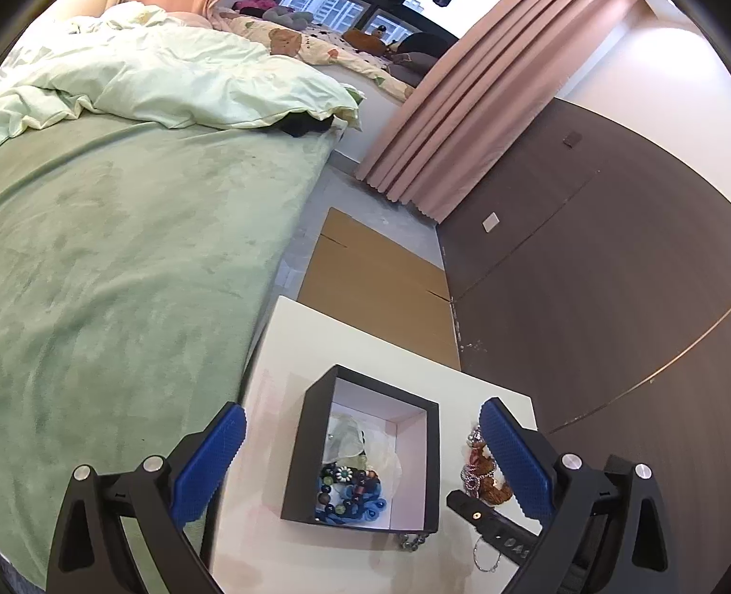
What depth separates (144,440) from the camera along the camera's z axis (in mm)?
149

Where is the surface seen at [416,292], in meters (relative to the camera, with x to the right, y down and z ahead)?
(0.227, -0.020, 1.294)

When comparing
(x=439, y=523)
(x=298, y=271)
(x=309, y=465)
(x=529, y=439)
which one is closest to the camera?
(x=529, y=439)

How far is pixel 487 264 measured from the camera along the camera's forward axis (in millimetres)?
1264

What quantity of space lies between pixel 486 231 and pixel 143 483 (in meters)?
1.512

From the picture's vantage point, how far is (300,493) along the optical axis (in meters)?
0.160

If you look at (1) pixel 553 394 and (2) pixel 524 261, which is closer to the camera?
(1) pixel 553 394

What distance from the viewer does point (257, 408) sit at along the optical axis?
217 mm

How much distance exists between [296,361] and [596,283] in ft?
3.027

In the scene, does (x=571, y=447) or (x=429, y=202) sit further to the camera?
(x=429, y=202)

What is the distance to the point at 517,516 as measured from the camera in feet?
0.901

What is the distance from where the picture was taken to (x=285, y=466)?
199 mm

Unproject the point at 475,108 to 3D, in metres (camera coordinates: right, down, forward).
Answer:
(0.563, -0.981, 1.222)

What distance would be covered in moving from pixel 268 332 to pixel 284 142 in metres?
0.469

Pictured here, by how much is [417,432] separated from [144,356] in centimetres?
24.5

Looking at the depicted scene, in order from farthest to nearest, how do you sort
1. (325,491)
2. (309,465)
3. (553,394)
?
(553,394)
(325,491)
(309,465)

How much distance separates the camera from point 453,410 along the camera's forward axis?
33.6cm

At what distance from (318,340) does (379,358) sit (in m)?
0.074

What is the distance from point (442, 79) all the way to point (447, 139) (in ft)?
1.125

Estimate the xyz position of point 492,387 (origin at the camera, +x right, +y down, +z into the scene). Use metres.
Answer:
(0.196, 0.136, 0.409)

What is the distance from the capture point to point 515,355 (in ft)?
3.020

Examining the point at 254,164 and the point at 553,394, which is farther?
the point at 553,394

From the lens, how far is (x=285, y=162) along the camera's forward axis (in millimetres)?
499
